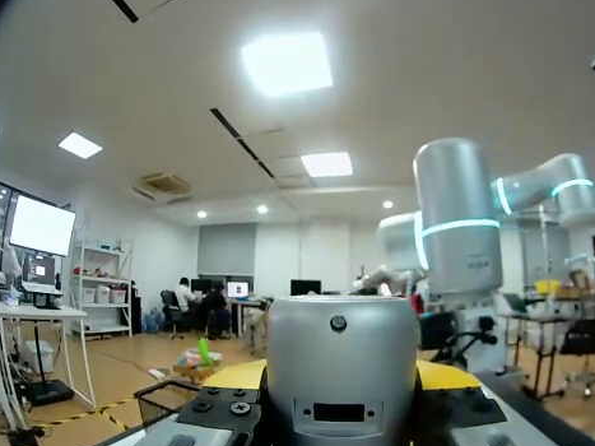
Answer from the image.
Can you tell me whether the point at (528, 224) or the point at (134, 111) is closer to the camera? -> the point at (134, 111)
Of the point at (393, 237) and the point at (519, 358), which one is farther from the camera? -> the point at (519, 358)
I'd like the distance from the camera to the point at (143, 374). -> approximately 2.23 m
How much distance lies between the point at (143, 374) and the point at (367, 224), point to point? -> approximately 4.40 m
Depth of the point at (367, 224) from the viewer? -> approximately 5.00 m
